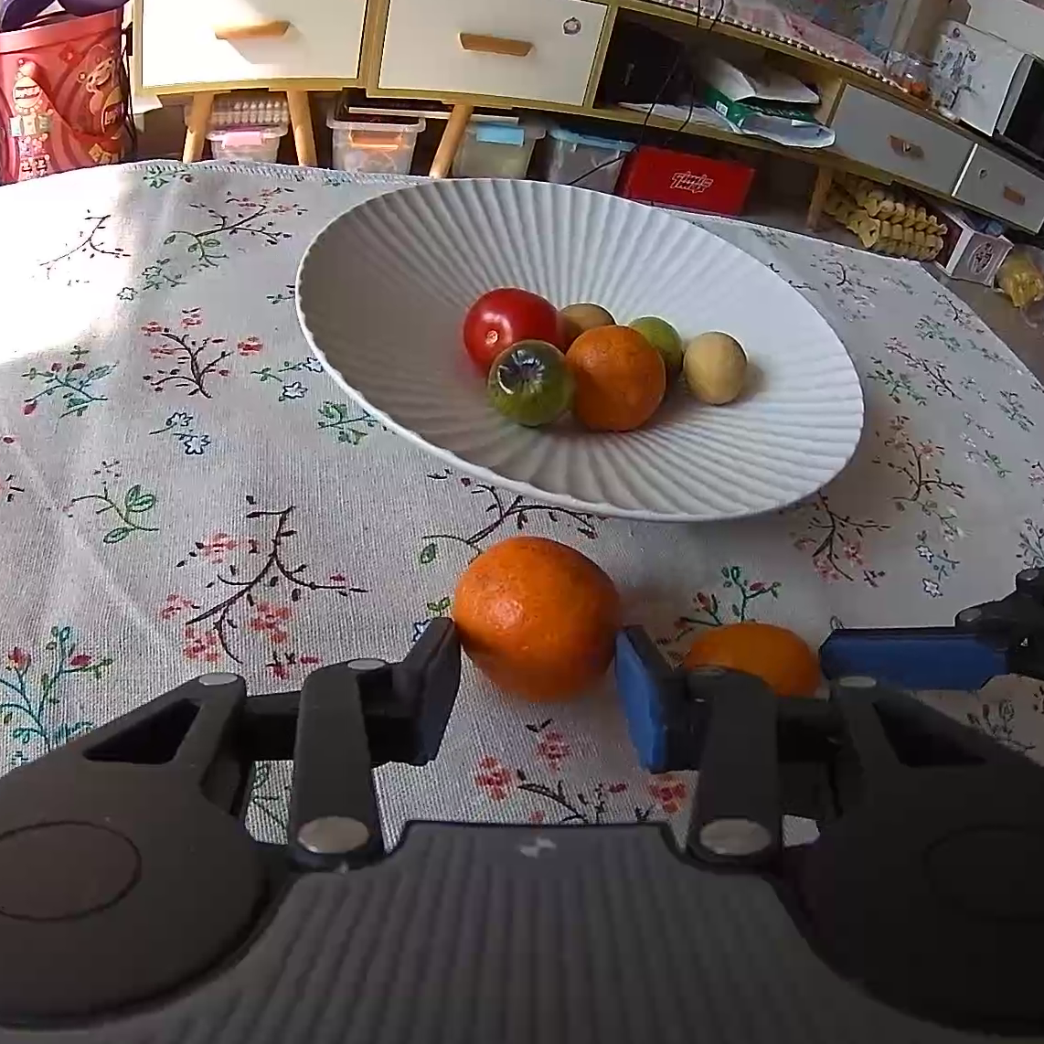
The red bucket @ (61, 89) is the target; the vertical direction the large orange @ (534, 612) needs to travel in the image is up.
To reach the white ribbed plate @ (397, 270), the red bucket @ (61, 89) would have to move horizontally in the image, toward the right.
versus the large orange @ (534, 612), the white ribbed plate @ (397, 270) in camera depth: farther
Against the red bucket @ (61, 89), in depth from the camera, the large orange @ (534, 612) is closer.
toward the red tomato @ (503, 319), the camera-relative depth direction for the large orange @ (534, 612): farther
